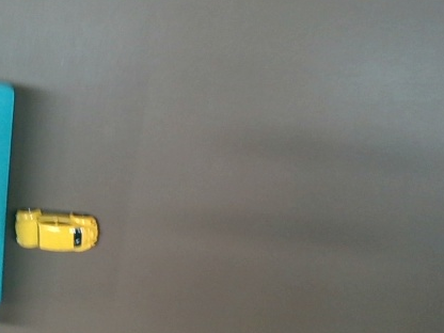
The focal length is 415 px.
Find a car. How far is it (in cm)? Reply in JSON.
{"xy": [58, 233], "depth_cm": 51.8}
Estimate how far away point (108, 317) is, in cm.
58.4
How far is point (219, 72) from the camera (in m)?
0.483
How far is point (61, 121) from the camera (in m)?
0.506
